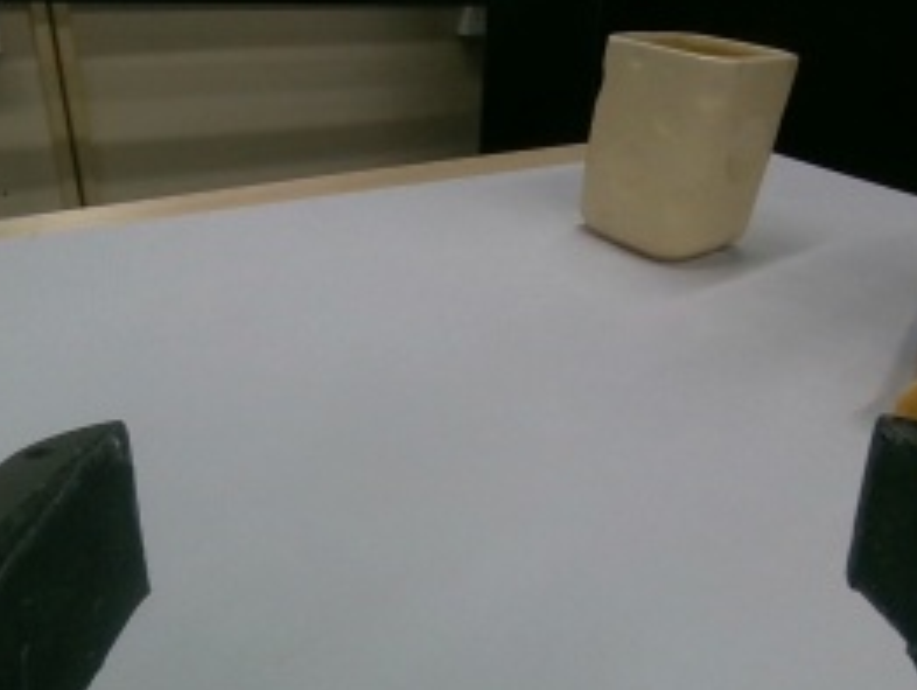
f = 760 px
(1) Would you mind estimating how wide the cup is? Reply in plain English.
Solution: 9.9 cm or so.
